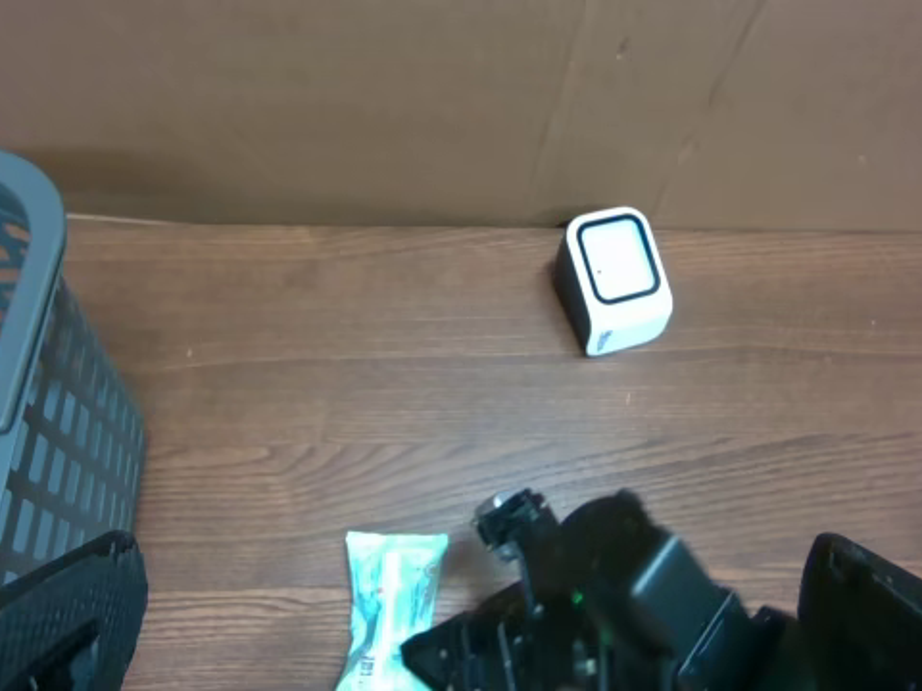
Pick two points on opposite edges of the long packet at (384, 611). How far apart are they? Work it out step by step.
Actual size ≈ 6.5 cm
Endpoints: (351, 609), (432, 615)
Apparent size = √((432 − 351)² + (615 − 609)²) = 81 px
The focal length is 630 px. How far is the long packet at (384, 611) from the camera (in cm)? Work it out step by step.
Distance = focal length × actual size / apparent size = 630 × 6.5 / 81 = 50.6 cm
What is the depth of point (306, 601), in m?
0.511
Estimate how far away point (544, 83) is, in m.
0.549
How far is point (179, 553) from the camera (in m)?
0.519
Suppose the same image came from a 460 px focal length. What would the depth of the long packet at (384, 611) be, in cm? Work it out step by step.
Distance = focal length × actual size / apparent size = 460 × 6.5 / 81 = 36.9 cm
